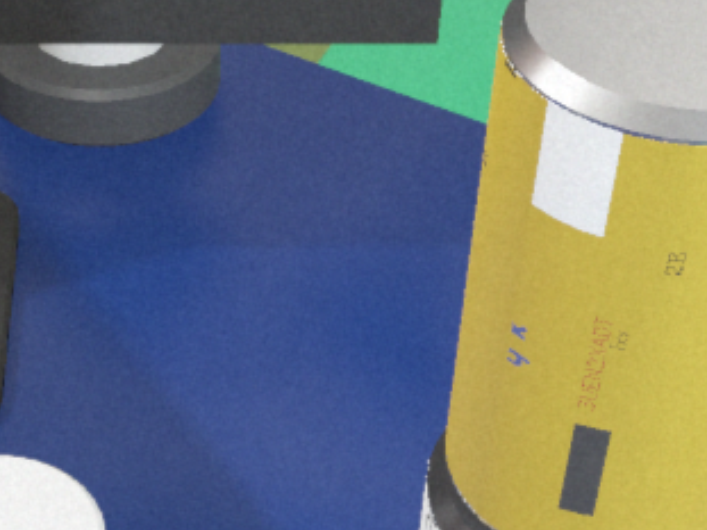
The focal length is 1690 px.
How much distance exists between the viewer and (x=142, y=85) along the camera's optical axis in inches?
33.39

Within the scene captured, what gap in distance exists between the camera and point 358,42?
68.5 centimetres

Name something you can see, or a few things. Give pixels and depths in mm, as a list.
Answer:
- can (633, 249): 317 mm

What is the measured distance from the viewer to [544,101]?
310mm

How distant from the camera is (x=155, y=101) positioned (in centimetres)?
85.3

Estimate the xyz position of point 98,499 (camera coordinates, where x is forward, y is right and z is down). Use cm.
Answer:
(67.8, -10.2, 9.4)

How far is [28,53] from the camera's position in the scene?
0.865m

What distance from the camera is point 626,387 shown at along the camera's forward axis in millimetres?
338

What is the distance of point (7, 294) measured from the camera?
2.483 ft

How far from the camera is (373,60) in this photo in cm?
174.4
